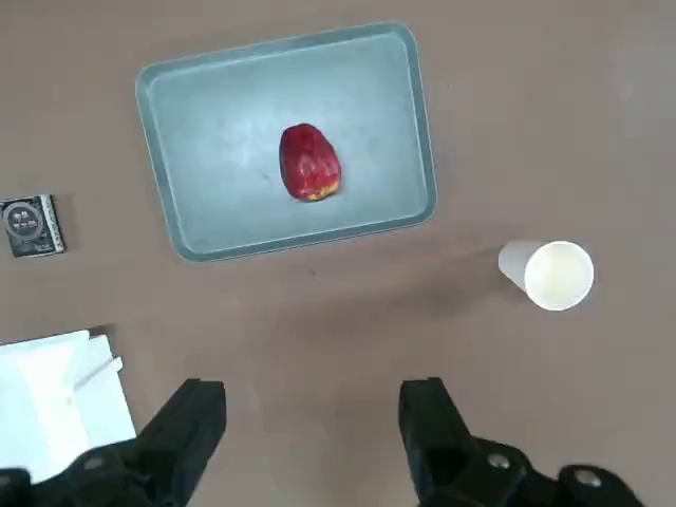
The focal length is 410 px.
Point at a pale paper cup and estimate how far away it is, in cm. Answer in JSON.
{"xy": [549, 275], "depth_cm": 44.8}
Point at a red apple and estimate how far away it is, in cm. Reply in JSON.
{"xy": [308, 163], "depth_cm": 45.8}
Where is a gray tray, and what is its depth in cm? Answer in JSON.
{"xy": [212, 127], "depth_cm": 51.5}
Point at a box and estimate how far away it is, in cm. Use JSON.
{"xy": [53, 401], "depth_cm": 56.2}
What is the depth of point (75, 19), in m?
0.492
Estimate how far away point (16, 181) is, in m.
0.523
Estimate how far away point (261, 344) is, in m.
0.566
